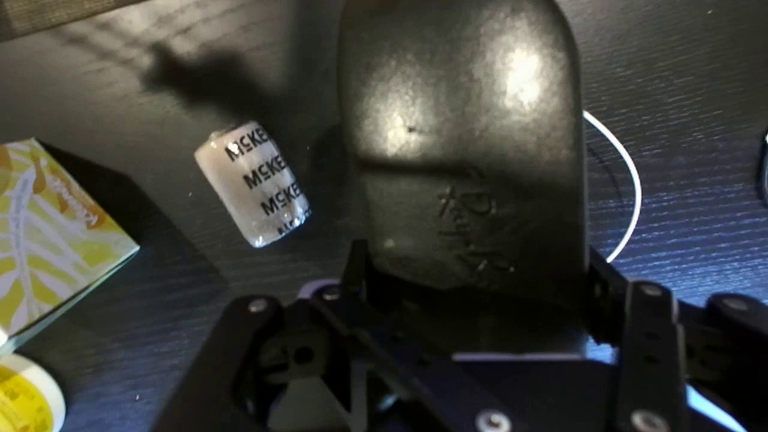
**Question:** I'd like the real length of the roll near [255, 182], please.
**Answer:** 3.1 inches

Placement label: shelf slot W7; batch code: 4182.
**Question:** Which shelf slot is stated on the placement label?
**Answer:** Shelf slot W7

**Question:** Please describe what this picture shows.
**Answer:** The picture shows a black gripper with a dark, rounded, glossy object bearing engraved markings in front of it, above a dark wood-grain surface that also holds a wrapped roll, a patterned box and a round item with a white rim.

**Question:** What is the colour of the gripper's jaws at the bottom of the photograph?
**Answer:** The gripper's jaws are black.

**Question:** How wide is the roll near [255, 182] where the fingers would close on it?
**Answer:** 2.0 inches

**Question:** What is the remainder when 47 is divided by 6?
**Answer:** The remainder is 5.

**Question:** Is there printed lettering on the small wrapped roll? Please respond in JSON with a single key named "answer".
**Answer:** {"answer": "yes"}

